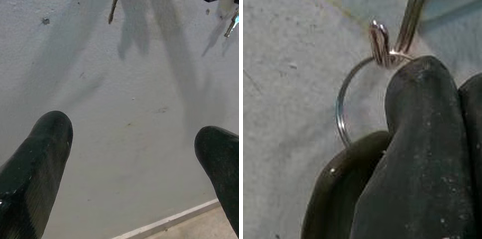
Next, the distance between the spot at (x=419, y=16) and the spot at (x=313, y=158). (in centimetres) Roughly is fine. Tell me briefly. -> 6 centimeters or so.
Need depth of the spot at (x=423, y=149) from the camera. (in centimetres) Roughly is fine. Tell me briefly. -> Close to 7 centimeters.
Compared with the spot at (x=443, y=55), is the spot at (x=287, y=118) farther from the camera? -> yes
